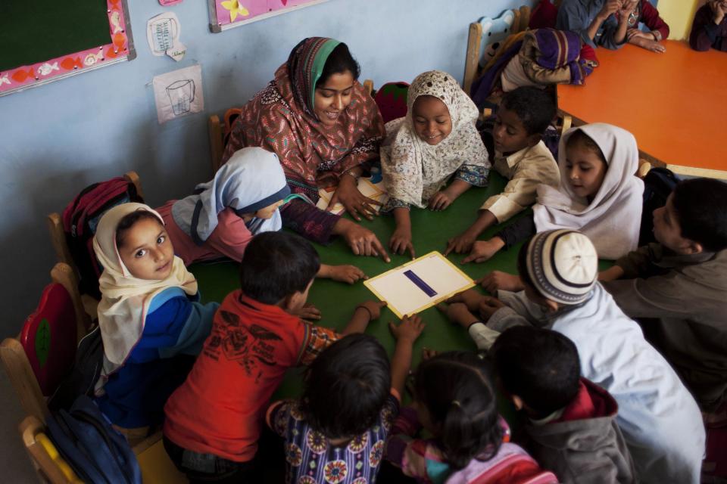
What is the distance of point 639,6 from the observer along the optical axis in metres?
3.77

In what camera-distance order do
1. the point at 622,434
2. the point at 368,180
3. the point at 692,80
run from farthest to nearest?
the point at 692,80 > the point at 368,180 > the point at 622,434

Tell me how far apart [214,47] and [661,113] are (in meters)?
2.18

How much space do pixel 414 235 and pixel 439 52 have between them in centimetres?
192

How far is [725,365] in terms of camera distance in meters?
1.78

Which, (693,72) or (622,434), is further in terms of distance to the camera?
(693,72)

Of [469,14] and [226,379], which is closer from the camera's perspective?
[226,379]

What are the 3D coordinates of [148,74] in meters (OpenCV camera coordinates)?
(-0.84, -0.65, 2.30)

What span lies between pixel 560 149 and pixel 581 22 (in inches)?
72.0

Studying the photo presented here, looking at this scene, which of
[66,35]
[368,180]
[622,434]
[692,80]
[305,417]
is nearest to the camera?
[305,417]

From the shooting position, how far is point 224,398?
1386 mm

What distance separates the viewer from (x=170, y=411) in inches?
57.5

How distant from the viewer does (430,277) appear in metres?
1.87

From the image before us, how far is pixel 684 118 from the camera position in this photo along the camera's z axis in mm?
2926

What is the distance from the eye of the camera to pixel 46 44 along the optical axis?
198 centimetres

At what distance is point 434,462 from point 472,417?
161 millimetres

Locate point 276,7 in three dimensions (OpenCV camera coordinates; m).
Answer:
(-0.38, -1.03, 2.59)

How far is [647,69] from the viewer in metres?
3.46

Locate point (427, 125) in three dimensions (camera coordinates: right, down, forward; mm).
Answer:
(238, -436, 2207)

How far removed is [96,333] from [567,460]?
1242mm

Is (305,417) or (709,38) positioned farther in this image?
(709,38)

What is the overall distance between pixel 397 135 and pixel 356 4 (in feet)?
3.33

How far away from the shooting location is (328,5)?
2824 millimetres
